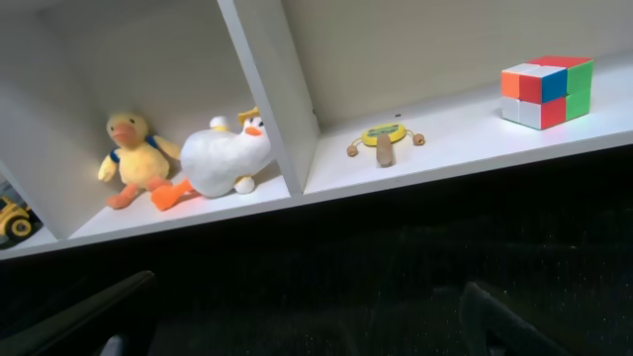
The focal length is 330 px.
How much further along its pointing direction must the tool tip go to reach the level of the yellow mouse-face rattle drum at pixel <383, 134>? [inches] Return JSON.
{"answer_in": 10.8}
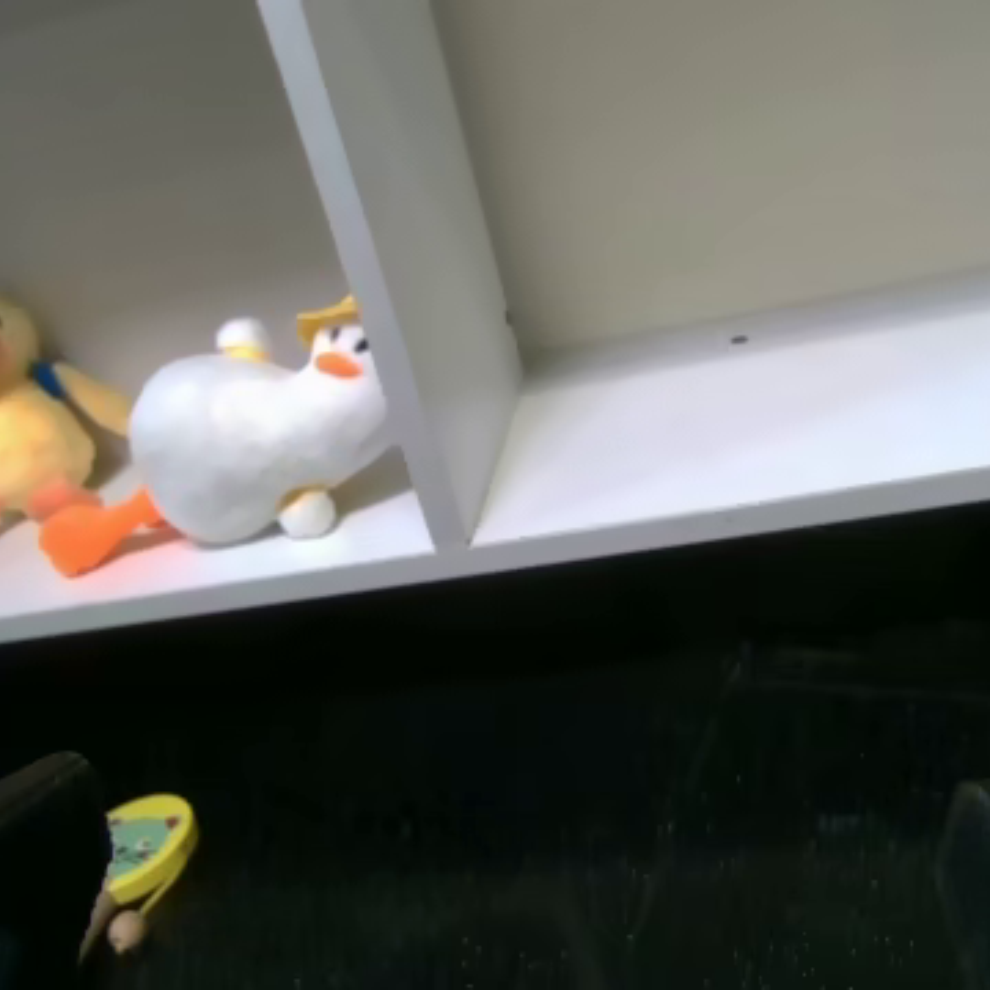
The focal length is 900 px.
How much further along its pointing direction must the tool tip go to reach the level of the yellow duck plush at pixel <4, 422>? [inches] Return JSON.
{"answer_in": 12.9}
